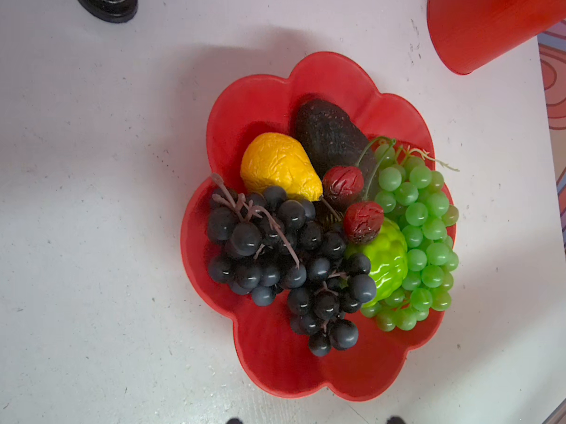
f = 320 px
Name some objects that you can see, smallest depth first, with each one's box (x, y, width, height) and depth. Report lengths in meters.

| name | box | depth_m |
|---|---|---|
| black grape bunch | [207, 174, 169, 183] | 0.199 |
| yellow lemon | [240, 132, 83, 69] | 0.216 |
| red flower-shaped bowl | [181, 52, 262, 349] | 0.235 |
| dark avocado | [294, 99, 82, 84] | 0.239 |
| green grape bunch | [361, 140, 98, 191] | 0.264 |

